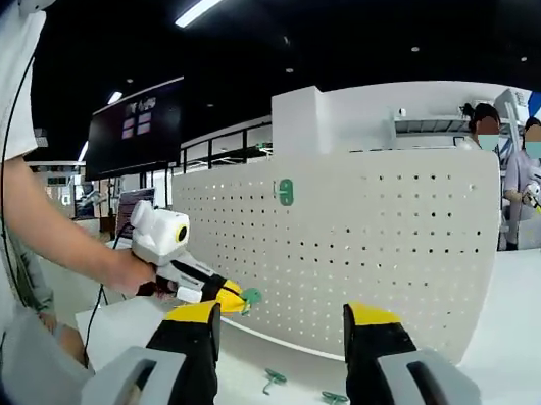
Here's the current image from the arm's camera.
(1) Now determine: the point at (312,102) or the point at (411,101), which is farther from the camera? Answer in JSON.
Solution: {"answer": "point at (312,102)"}
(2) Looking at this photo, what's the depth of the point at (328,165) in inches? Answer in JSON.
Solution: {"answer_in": 12.6}
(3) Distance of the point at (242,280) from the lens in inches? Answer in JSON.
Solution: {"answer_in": 17.0}
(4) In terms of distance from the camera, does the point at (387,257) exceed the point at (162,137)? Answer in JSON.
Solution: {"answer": false}
